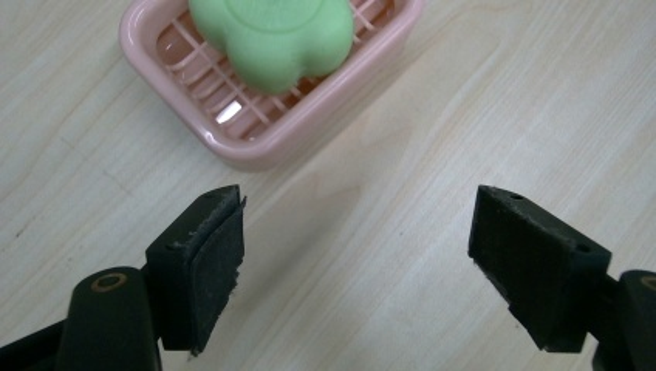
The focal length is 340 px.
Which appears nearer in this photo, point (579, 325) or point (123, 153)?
point (579, 325)

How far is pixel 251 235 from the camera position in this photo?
168mm

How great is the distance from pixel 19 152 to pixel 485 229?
206 mm

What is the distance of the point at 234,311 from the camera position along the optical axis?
16.6cm

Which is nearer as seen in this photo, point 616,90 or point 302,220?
point 302,220

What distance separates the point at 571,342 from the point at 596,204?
15.3cm

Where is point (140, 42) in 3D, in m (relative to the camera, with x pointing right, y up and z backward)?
(-0.078, 0.059, -0.138)

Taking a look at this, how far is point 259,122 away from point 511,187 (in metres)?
0.14

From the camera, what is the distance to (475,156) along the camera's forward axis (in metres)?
0.18

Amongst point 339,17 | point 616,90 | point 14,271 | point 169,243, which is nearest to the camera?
point 169,243

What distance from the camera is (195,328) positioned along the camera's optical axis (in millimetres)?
69

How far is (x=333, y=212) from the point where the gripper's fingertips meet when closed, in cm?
6.0

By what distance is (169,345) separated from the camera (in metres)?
0.07

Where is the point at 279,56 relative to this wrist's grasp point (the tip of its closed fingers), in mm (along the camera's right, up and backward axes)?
(-28, 55, -10)

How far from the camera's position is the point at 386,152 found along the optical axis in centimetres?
17.7

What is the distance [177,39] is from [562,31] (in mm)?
207

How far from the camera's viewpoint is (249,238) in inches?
6.62

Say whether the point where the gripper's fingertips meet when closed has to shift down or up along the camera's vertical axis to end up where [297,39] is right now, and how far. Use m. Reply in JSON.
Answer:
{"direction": "up", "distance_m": 0.061}

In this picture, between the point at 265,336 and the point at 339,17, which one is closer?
the point at 339,17

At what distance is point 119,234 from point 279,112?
98 millimetres

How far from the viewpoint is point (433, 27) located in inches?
7.19

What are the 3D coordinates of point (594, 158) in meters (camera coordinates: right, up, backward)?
(0.150, 0.015, -0.187)

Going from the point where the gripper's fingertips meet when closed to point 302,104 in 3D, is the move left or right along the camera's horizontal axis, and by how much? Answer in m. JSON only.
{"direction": "left", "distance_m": 0.020}

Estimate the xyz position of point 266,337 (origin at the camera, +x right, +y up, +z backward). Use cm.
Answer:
(-3.1, -7.6, -16.6)

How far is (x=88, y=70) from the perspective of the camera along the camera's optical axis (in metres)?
0.17

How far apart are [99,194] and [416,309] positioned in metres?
0.17

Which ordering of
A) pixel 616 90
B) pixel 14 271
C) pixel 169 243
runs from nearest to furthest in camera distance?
1. pixel 169 243
2. pixel 14 271
3. pixel 616 90
